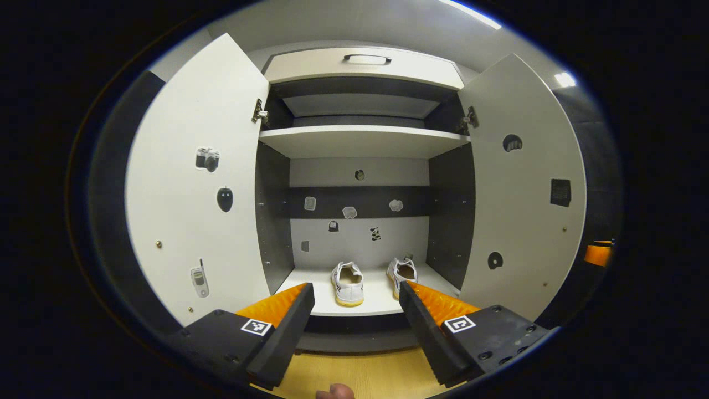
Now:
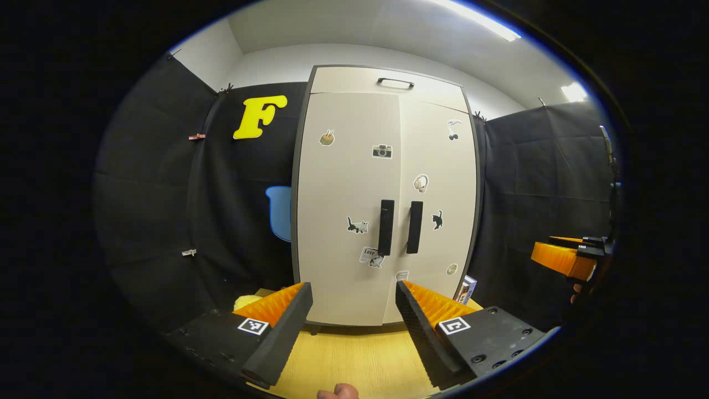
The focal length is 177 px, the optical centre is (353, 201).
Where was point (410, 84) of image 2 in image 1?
[385, 59]
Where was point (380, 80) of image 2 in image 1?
[347, 56]
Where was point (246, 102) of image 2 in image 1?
hidden
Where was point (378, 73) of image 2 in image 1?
[346, 51]
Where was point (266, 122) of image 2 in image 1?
hidden
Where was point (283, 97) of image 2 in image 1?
hidden
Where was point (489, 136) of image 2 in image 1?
hidden
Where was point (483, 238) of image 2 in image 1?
hidden
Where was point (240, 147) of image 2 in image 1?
hidden
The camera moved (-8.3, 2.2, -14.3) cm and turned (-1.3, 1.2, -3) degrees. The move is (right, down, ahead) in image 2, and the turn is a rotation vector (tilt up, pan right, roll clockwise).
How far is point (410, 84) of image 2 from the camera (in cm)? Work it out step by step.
Same point in image 1: (385, 59)
Lens distortion: too large to triangulate
Depth by eye ≈ 43.6 cm
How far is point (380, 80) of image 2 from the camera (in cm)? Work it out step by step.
Same point in image 1: (347, 56)
Lens distortion: too large to triangulate
Depth by eye ≈ 43.1 cm
